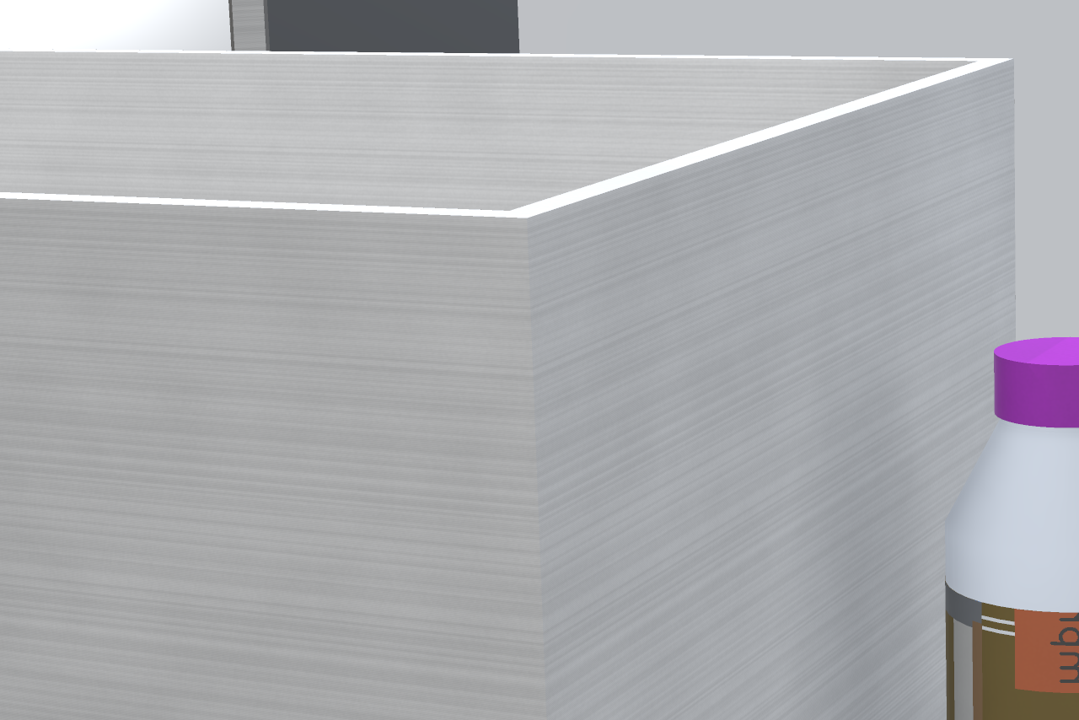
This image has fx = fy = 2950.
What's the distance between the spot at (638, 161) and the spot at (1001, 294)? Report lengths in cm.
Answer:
10.3 centimeters
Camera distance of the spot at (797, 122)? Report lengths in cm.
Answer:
60.7 centimeters
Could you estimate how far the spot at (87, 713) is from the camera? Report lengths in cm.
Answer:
55.4 centimeters
